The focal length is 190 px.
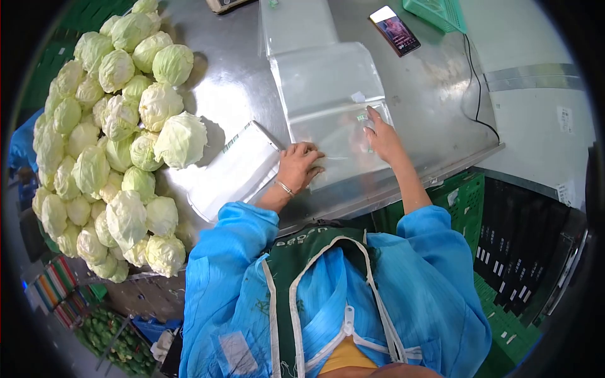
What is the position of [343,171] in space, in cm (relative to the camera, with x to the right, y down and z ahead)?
(10.2, -4.9, 50.4)

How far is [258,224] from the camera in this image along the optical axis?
348 millimetres

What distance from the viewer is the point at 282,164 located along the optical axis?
45.1 centimetres

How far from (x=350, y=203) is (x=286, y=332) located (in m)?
0.40

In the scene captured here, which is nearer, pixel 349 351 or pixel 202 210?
pixel 349 351

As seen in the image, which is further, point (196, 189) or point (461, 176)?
point (461, 176)

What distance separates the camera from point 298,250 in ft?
1.01

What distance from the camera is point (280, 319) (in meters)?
0.17

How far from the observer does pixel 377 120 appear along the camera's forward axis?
0.38 m

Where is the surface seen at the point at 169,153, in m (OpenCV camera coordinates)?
(-0.300, -0.083, 0.348)

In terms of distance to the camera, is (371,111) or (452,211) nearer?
(371,111)

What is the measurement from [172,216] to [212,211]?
126mm

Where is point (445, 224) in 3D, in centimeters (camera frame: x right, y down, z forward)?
(27.5, 6.6, 30.1)

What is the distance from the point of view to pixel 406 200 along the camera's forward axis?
36.2cm

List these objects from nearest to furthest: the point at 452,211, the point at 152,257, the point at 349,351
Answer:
the point at 349,351 < the point at 152,257 < the point at 452,211

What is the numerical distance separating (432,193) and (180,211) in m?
0.88

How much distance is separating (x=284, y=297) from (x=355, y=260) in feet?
0.42

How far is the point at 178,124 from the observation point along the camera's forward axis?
0.34 metres

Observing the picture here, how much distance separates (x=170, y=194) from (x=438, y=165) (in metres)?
0.83

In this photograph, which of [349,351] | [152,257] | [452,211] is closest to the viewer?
[349,351]

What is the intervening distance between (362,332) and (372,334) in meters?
0.01

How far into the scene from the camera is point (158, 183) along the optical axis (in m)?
0.49

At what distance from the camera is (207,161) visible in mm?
493
